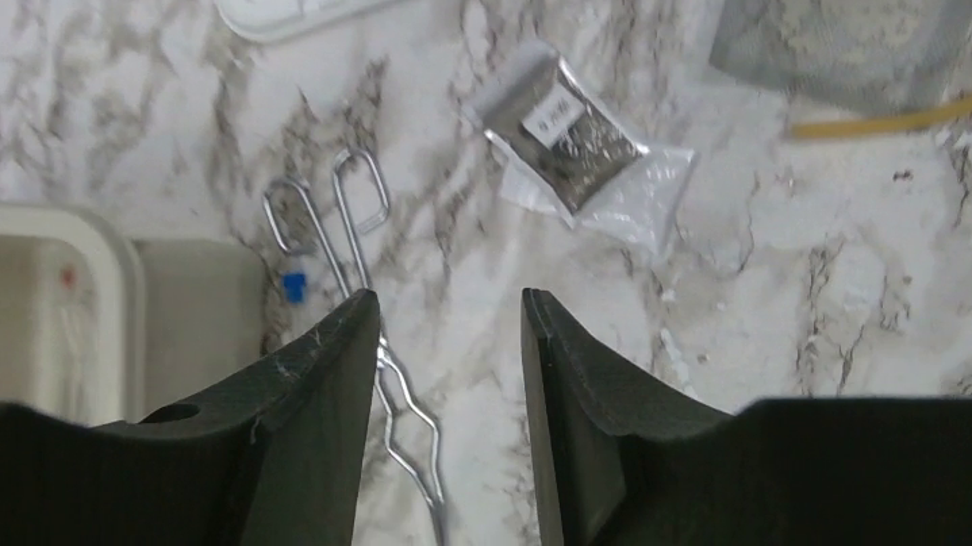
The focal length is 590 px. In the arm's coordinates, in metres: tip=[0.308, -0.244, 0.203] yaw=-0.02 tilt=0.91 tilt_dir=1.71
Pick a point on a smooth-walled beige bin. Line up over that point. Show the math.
Smooth-walled beige bin: pixel (68, 319)
Going straight down, the gripper lands at: (529, 269)
Gap right in the picture ≈ -0.303 m
Gap up in the picture ≈ -0.035 m
Picture right, in the arm's axes = (cos(yaw), sin(yaw)) = (cos(-0.02), sin(-0.02)) = (1.000, -0.020)
Picture up, in the arm's axes = (-sin(yaw), cos(yaw)) = (0.020, 1.000)
Move = gap right × picture right + gap up × picture up = -0.303 × (1.000, -0.020) + (-0.035) × (0.020, 1.000) = (-0.304, -0.029) m
Goal = tip + move = (0.308, -0.244) + (-0.304, -0.029) = (0.004, -0.273) m
Length of the move = √((-0.304)² + (-0.029)²) = 0.305 m
Already lined up (within 0.02 m)? 0.305 ≥ 0.02, so no
